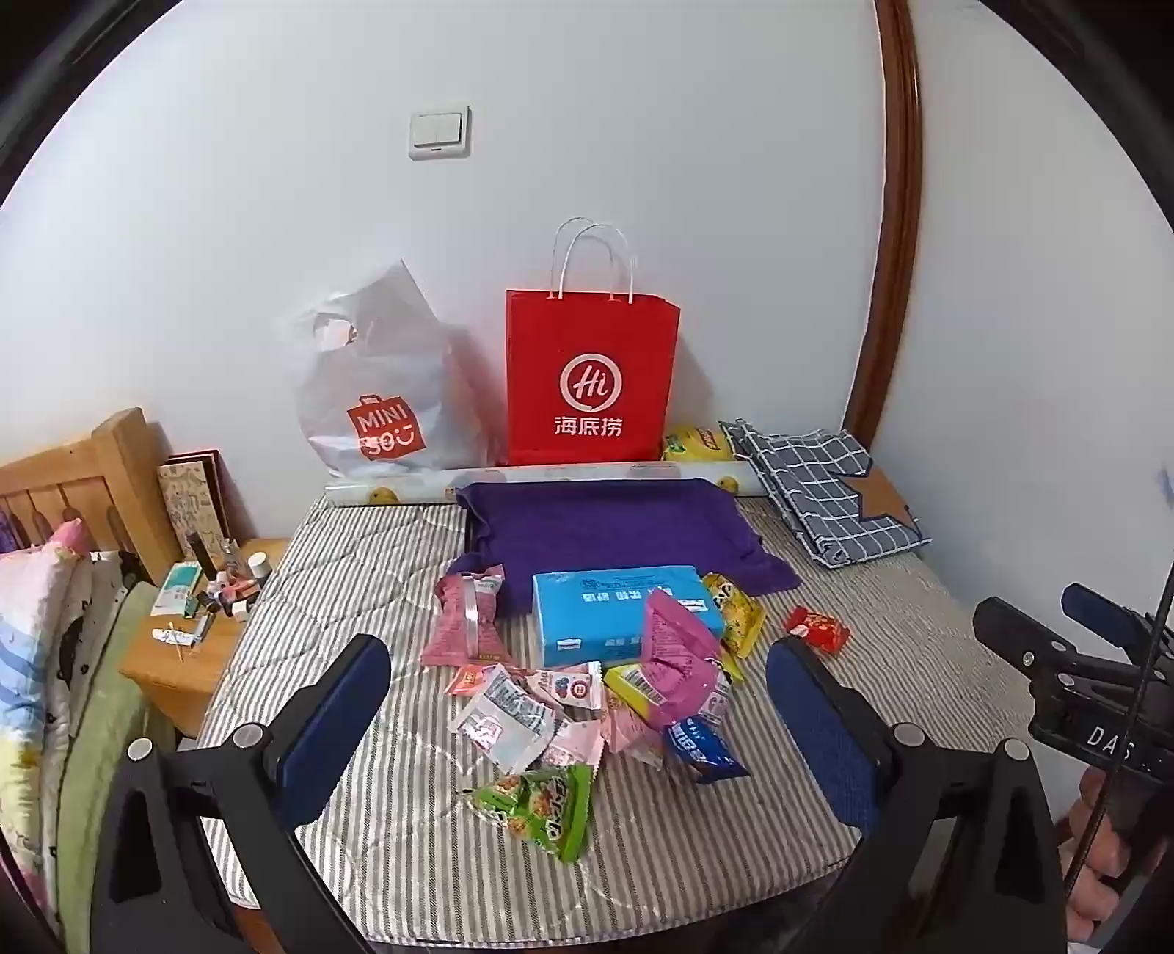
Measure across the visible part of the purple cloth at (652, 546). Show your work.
Actual span ~ 33.7 cm
Edges: (467, 550), (760, 544)
Span in pixels = sqrt((760 - 467)**2 + (550 - 544)**2) = 293 px
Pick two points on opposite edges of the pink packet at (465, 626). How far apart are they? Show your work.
Actual span ~ 7.7 cm
Edges: (464, 574), (467, 663)
Span in pixels = sqrt((467 - 464)**2 + (663 - 574)**2) = 89 px
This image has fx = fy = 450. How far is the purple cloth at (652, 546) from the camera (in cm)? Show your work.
Distance from the camera = focal length * actual span / span in pixels = 450 * 33.7 / 293 = 51.8 cm
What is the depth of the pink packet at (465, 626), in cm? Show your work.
Distance from the camera = focal length * actual span / span in pixels = 450 * 7.7 / 89 = 38.9 cm
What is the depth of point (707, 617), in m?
0.363
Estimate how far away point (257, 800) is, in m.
0.046
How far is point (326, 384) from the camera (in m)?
0.488
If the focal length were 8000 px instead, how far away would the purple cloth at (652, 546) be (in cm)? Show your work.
Distance from the camera = focal length * actual span / span in pixels = 8000 * 33.7 / 293 = 920.1 cm
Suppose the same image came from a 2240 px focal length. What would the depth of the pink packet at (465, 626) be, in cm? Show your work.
Distance from the camera = focal length * actual span / span in pixels = 2240 * 7.7 / 89 = 193.8 cm
